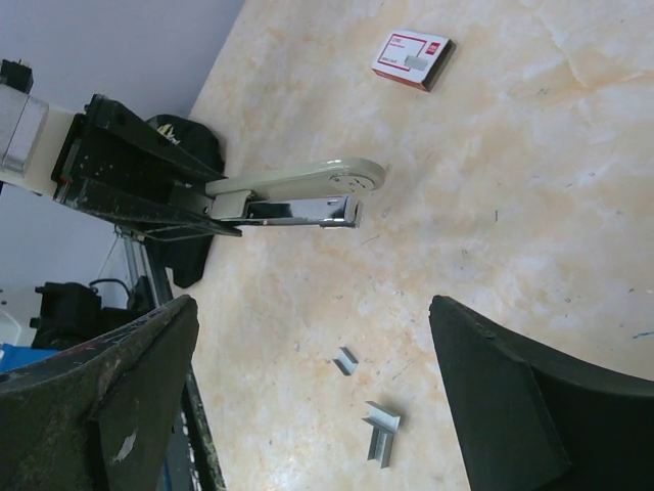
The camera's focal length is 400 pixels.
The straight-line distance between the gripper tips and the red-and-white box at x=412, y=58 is twenty-five centimetres.
